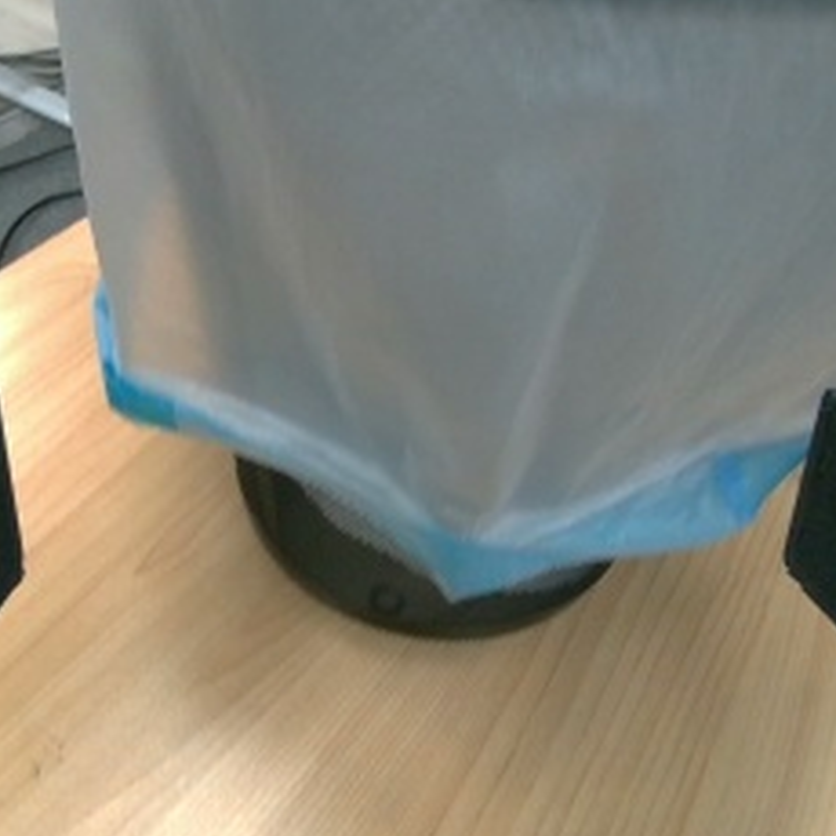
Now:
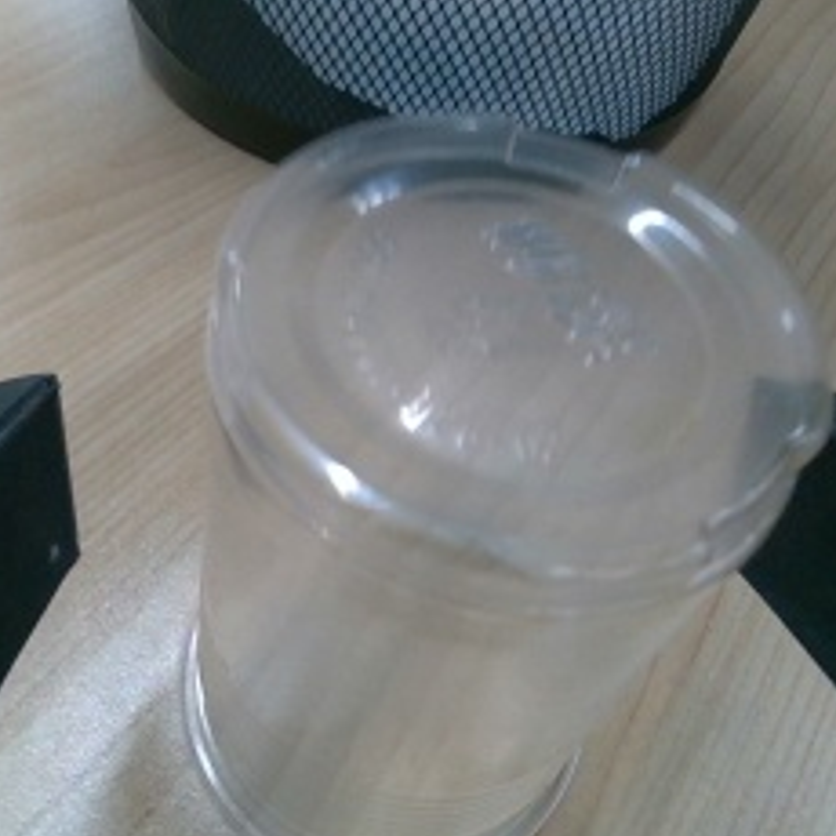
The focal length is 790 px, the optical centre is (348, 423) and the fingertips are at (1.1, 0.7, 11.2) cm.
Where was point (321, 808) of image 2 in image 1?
out of view
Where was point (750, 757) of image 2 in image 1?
out of view
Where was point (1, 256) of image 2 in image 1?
[190, 716]
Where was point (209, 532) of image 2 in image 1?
out of view
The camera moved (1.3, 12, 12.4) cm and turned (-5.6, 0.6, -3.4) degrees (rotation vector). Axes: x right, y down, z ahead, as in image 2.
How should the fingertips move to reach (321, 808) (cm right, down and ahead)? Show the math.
Same point in image 1: out of view, so can't triangulate
Depth by eye: about 10.2 cm
Right of the camera = (x - centre x) * depth / focal length = (321 - 348) * 10.2 / 790 = -0.3 cm
Down from the camera = (y - centre y) * depth / focal length = (808 - 423) * 10.2 / 790 = 5.0 cm
From the fingertips = (right, down, depth) - fingertips = (-0.3, 5.0, 10.2) - (1.1, 0.7, 11.2) = (-1.4, 4.3, -1.0) cm
Between the fingers? no
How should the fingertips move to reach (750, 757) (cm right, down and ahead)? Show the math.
Same point in image 1: out of view, so can't triangulate
Depth by eye: about 13.5 cm
Right of the camera = (x - centre x) * depth / focal length = (750 - 348) * 13.5 / 790 = 6.9 cm
Down from the camera = (y - centre y) * depth / focal length = (757 - 423) * 13.5 / 790 = 5.7 cm
From the fingertips = (right, down, depth) - fingertips = (6.9, 5.7, 13.5) - (1.1, 0.7, 11.2) = (5.8, 5.0, 2.3) cm
Between the fingers? no
